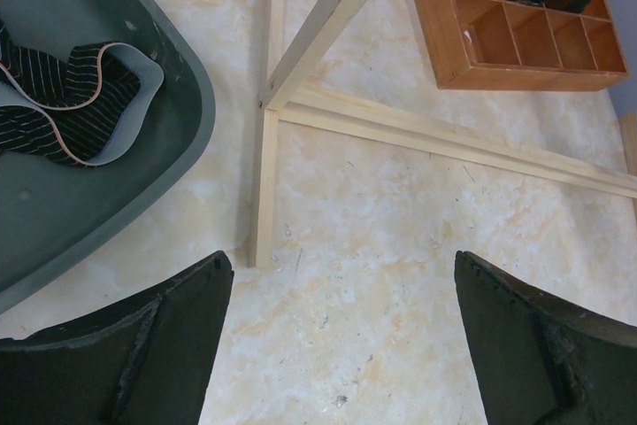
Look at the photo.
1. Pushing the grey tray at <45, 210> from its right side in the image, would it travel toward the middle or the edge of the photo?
the edge
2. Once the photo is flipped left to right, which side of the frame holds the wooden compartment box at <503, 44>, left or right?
left
